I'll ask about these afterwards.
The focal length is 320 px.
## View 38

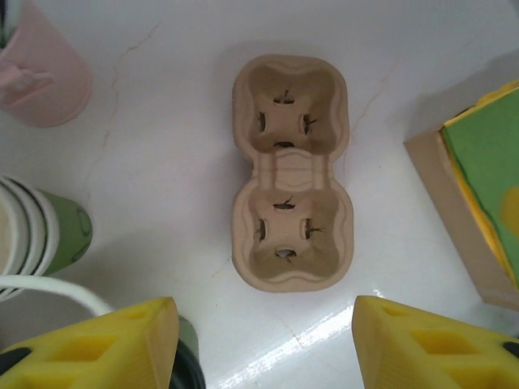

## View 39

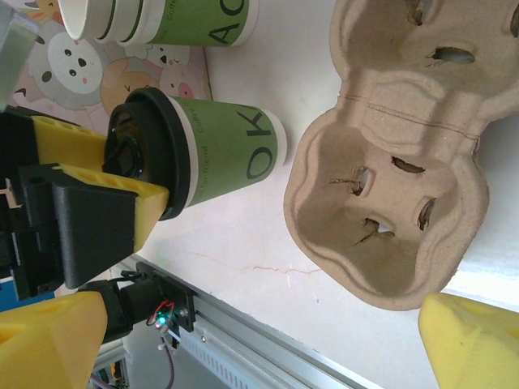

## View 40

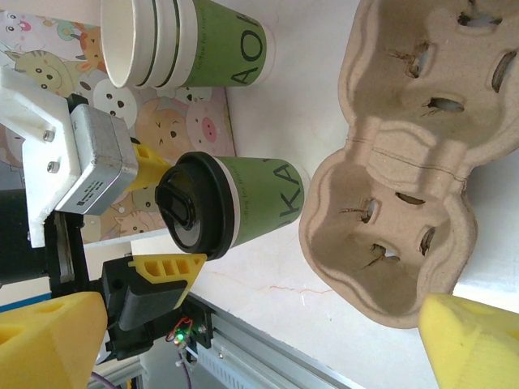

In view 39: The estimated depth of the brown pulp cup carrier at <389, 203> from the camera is 20.8 cm.
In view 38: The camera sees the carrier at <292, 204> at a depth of 31.7 cm.
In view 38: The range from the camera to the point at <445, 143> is 30.9 cm.
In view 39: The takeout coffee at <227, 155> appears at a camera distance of 21.5 cm.
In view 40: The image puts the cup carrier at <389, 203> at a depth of 23.2 cm.
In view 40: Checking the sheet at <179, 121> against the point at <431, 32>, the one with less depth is the point at <431, 32>.
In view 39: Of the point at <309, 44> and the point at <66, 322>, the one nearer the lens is the point at <66, 322>.
